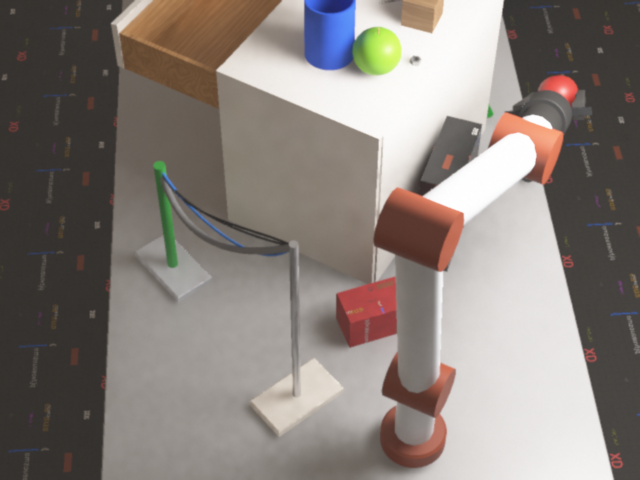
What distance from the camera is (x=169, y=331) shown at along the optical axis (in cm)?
211.7

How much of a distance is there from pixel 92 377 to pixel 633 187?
140.5 centimetres

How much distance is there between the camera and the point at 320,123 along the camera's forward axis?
1.953 metres

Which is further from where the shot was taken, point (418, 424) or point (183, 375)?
point (183, 375)

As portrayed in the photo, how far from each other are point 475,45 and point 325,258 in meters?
0.434

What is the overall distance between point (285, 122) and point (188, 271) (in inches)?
13.41

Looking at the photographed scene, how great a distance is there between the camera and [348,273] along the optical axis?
2188 mm

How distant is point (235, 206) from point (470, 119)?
0.446m

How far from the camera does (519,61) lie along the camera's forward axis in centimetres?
352.2

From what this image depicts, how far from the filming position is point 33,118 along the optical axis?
3379 millimetres

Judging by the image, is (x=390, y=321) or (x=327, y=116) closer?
(x=327, y=116)

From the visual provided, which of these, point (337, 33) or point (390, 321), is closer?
point (337, 33)

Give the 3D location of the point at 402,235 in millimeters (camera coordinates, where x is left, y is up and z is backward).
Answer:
(-95, 5, -1490)

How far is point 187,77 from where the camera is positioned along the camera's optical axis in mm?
2091

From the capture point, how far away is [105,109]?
340.1cm

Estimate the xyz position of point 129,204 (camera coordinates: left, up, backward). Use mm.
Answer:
(337, 63, -2293)

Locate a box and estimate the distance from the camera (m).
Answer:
(367,312), 2.056 m

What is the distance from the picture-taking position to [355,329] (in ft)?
6.762
